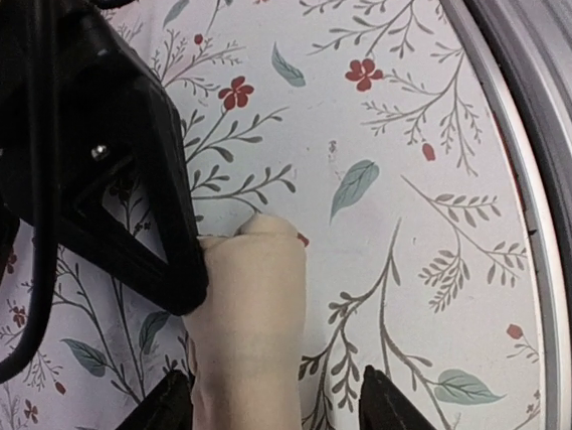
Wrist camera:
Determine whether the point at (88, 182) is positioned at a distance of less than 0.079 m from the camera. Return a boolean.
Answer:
False
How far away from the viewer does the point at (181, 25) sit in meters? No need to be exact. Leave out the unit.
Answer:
0.18
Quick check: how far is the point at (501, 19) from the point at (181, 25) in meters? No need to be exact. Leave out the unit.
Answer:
0.19
